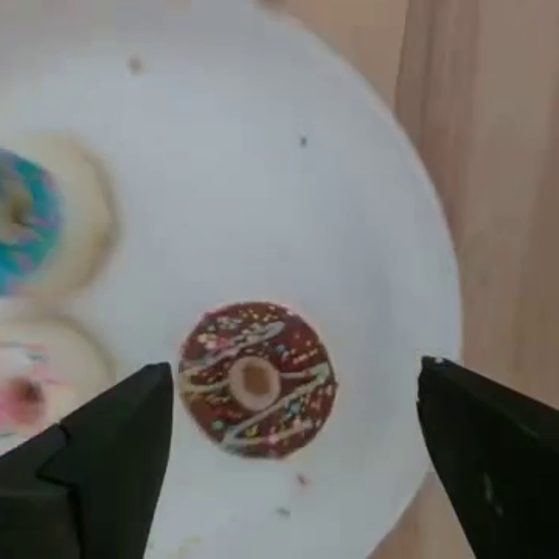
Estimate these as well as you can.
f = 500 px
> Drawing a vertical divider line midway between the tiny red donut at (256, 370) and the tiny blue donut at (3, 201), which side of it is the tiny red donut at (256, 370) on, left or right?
right
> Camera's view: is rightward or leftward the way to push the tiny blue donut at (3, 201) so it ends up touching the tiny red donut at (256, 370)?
rightward
